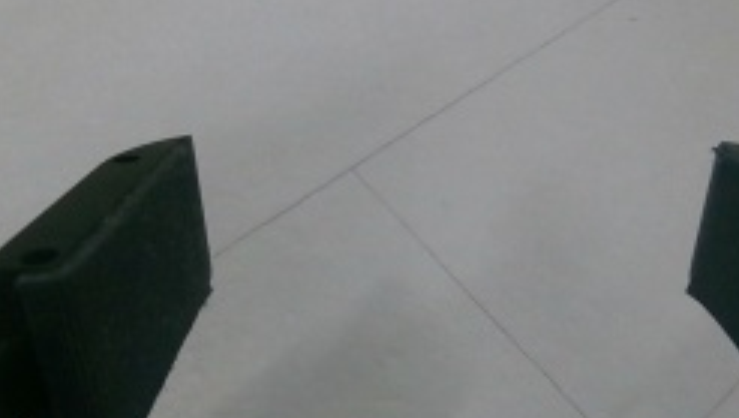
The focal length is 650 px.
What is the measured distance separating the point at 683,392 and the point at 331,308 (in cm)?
7.6

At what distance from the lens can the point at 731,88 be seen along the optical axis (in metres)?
0.171

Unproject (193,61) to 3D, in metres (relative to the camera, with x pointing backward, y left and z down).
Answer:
(-0.178, 0.046, -0.039)

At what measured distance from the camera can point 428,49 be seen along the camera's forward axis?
18.0 centimetres

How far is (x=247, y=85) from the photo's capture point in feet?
0.571

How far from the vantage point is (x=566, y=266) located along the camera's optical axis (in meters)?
0.145

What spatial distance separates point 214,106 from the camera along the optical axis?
17.0 cm

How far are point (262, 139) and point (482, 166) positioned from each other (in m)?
0.055

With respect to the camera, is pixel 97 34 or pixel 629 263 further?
pixel 97 34

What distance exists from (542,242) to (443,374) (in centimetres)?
4.0

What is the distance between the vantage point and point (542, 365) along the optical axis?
0.437 ft

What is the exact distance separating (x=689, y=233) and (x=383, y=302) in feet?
0.244

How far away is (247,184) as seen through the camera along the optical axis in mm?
158

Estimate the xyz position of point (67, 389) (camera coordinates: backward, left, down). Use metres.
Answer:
(-0.075, 0.034, 0.020)

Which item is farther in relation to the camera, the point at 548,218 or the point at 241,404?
the point at 548,218

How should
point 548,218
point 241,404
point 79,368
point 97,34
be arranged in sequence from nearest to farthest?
1. point 79,368
2. point 241,404
3. point 548,218
4. point 97,34

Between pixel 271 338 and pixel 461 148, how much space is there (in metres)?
0.065

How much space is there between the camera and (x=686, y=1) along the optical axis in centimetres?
18.8

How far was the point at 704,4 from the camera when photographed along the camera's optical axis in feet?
0.616

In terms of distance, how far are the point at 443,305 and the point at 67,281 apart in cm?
8.6

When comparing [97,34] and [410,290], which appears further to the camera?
[97,34]

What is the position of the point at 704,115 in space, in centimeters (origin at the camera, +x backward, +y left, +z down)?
(-16.7, -8.8, -2.4)

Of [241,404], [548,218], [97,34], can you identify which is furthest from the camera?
[97,34]
